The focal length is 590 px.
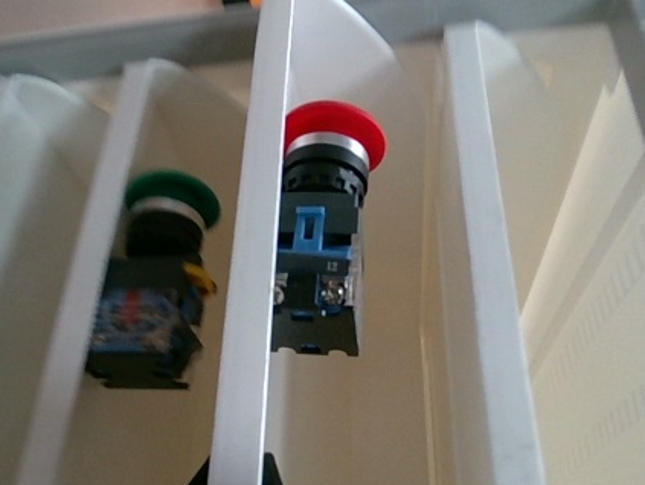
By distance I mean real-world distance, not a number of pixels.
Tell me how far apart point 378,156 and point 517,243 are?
140 mm

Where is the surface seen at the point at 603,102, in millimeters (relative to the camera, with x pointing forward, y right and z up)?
(259, 118, 59)

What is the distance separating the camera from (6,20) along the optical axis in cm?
28.7

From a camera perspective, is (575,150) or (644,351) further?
(575,150)

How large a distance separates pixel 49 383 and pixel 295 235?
0.091 m

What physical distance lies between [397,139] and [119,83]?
0.401 ft

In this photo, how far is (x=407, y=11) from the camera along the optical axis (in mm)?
235

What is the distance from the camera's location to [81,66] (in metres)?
0.251

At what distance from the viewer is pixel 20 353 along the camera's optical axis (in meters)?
0.248

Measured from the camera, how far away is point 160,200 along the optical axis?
0.213 meters

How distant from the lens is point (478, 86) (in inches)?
8.68

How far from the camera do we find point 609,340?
0.260 meters

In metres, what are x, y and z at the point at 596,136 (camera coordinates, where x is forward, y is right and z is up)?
(0.263, 0.117, 0.045)

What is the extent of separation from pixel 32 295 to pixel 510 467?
21.0 centimetres

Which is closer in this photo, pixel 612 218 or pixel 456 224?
pixel 456 224

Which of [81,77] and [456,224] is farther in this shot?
[81,77]

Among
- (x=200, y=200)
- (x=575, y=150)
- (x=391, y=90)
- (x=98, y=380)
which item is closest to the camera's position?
(x=98, y=380)

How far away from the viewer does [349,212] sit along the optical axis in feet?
0.611

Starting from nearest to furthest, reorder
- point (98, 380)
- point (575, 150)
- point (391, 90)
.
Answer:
point (98, 380) → point (391, 90) → point (575, 150)

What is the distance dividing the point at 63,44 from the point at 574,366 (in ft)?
0.917

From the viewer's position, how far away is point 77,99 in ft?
0.848

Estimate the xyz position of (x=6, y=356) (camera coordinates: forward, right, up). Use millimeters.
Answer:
(240, -135, -48)

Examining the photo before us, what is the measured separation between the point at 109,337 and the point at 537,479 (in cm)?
13.1
